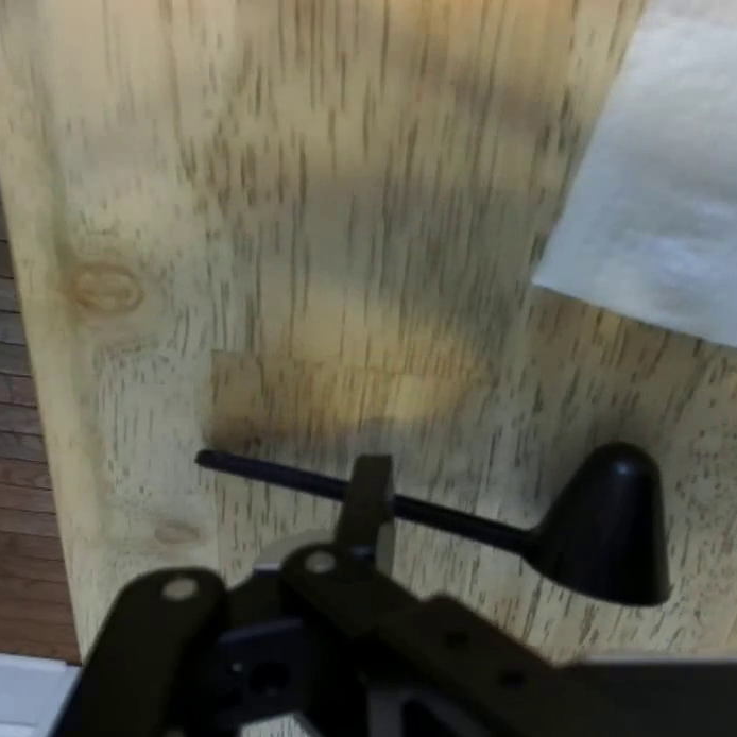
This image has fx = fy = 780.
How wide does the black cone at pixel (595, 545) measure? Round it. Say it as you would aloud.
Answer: three centimetres
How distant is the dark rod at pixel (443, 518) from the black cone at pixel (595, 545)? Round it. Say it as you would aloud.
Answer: four centimetres
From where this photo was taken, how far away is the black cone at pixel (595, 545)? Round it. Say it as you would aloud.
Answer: eighteen centimetres
